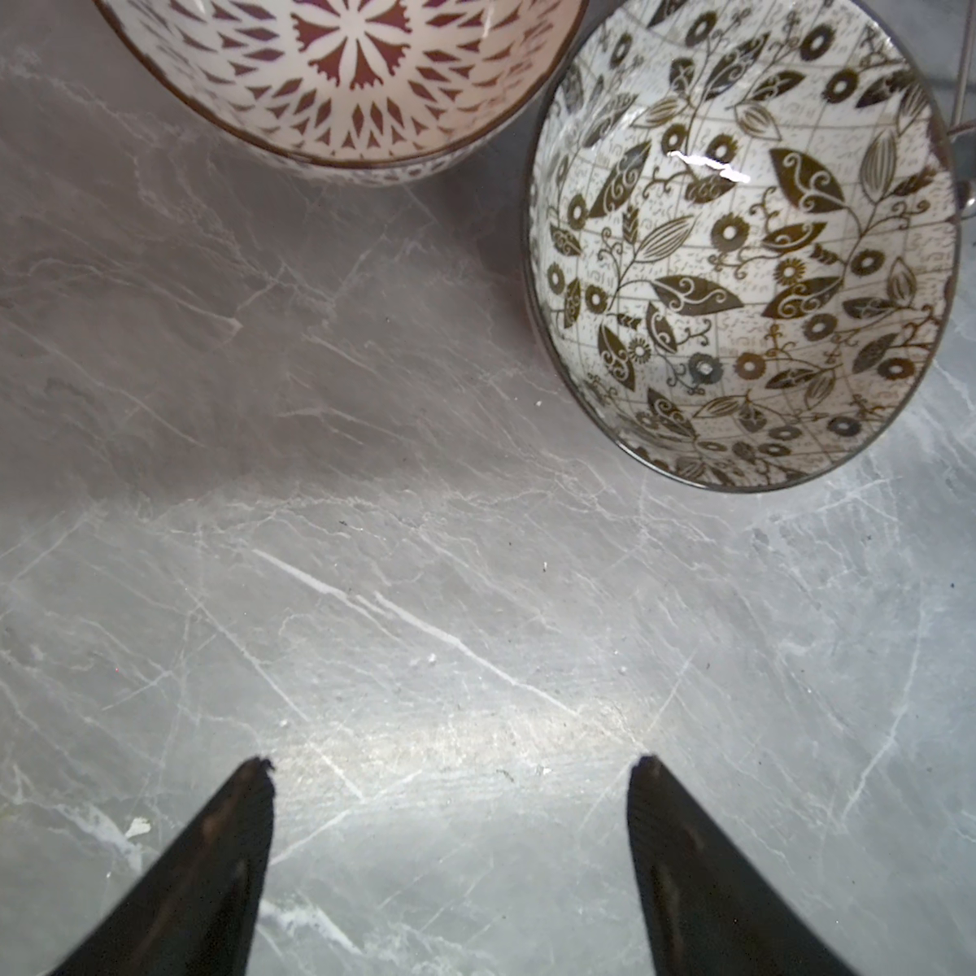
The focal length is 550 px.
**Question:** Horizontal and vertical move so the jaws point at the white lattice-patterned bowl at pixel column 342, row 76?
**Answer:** Left 1.3in and up 4.5in

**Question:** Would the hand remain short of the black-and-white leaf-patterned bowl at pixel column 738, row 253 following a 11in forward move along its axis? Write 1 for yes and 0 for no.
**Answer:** 0

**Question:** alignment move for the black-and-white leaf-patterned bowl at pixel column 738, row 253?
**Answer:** Right 3.7in and up 2.7in

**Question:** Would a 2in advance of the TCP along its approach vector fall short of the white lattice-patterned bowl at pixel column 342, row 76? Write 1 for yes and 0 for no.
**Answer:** 1

